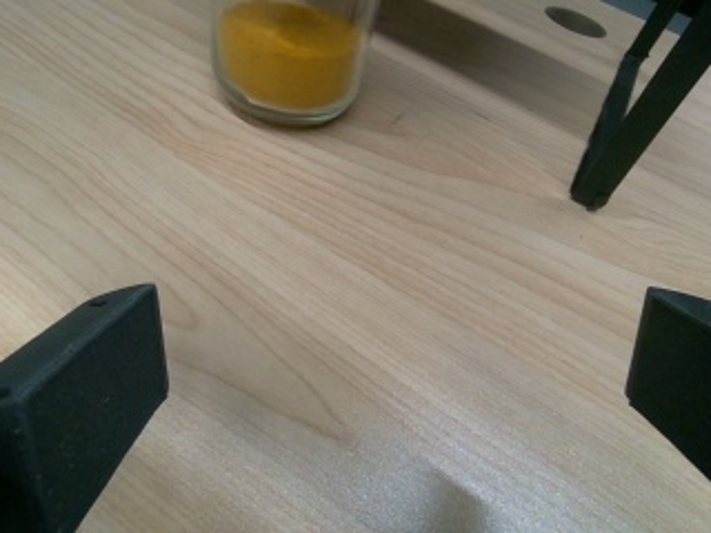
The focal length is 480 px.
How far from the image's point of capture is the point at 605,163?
0.381 feet

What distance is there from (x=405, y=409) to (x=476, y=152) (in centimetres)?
8.0

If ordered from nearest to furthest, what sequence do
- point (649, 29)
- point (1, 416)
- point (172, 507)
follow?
point (1, 416)
point (172, 507)
point (649, 29)

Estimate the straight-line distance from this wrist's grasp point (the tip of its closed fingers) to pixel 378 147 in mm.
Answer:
38

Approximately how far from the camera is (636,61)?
201 millimetres

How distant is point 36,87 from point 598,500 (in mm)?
138

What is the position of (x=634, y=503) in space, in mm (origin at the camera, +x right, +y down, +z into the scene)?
(44, 37, 76)

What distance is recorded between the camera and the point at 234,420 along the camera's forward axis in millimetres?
70

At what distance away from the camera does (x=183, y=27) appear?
0.140 metres

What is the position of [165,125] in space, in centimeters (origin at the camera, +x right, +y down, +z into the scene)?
(-4.3, -3.2, 10.9)

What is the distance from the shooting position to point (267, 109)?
0.369 feet

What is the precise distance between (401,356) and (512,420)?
0.83 inches

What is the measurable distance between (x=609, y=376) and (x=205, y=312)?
75 millimetres

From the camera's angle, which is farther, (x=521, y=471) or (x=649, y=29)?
(x=649, y=29)

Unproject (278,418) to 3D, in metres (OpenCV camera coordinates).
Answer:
(-0.011, 0.023, 0.072)

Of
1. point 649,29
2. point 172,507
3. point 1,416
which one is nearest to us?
point 1,416

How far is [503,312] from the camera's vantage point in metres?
0.096

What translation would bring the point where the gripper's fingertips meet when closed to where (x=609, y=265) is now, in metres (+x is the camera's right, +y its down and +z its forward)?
(0.051, -0.007, 0.000)

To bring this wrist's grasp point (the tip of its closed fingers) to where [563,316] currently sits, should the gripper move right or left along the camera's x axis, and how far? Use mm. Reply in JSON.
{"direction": "right", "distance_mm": 34}

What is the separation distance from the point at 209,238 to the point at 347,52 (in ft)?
0.174

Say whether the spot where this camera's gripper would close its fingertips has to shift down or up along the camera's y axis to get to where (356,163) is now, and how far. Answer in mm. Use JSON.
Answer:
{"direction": "up", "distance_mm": 31}

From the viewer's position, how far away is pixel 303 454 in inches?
2.74

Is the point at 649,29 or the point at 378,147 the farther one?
the point at 649,29

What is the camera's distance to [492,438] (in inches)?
3.06

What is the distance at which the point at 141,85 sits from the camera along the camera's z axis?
117mm

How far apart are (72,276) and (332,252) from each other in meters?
0.046

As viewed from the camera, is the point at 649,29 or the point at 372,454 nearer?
the point at 372,454
